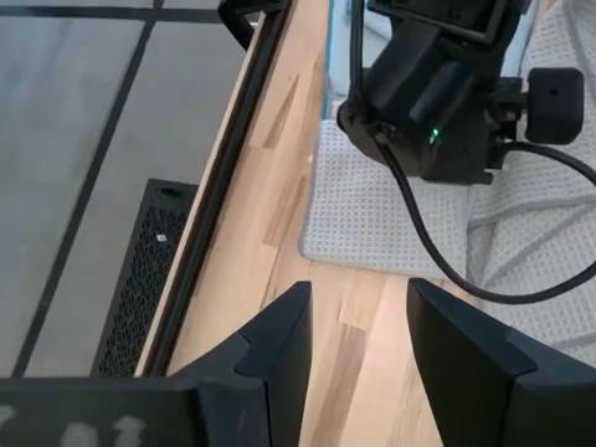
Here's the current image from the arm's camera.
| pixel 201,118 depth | 171.1 cm |
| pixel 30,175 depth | 208.2 cm |
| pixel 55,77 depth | 219.4 cm |
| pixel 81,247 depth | 181.7 cm |
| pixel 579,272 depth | 34.4 cm |
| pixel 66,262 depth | 183.4 cm |
